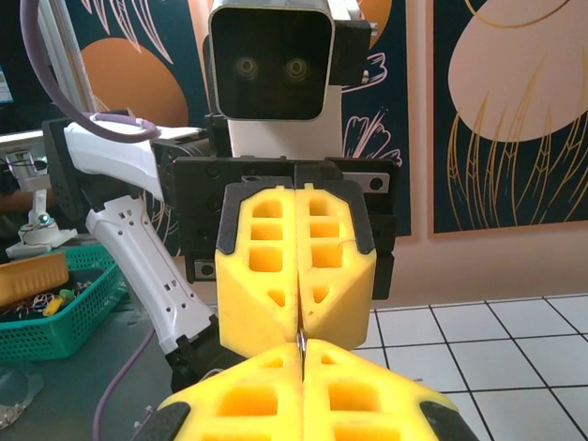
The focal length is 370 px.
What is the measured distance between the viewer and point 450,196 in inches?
27.29

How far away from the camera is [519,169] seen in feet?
2.189

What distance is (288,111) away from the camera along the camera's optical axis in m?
0.147

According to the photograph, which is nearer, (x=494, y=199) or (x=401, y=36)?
(x=401, y=36)

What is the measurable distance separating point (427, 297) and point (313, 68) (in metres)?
0.710

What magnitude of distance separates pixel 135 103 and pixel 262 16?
2.079ft

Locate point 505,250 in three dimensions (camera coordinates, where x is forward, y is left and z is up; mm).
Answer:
(717, -412, -58)

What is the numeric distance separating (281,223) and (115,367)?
0.647 metres

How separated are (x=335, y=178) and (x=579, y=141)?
698 mm

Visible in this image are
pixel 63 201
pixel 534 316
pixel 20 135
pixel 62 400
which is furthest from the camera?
pixel 20 135

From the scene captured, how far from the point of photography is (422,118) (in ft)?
2.127

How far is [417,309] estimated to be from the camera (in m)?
0.683

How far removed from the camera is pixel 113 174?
0.381 m

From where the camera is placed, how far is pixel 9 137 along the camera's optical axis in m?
0.733

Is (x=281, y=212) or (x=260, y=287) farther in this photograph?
(x=281, y=212)

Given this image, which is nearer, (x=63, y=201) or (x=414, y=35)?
(x=63, y=201)

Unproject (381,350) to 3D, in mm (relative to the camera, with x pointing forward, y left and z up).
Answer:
(594, -141, -210)

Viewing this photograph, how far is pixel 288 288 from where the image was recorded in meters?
0.105

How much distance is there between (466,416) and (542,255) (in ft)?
1.341

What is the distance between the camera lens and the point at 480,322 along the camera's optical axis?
622 mm

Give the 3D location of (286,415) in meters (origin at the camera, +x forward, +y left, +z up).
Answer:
(0.060, 0.001, -0.032)

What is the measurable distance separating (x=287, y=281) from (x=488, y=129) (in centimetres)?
66.4

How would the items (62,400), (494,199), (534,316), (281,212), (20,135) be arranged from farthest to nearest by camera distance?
(20,135) > (494,199) > (534,316) > (62,400) > (281,212)
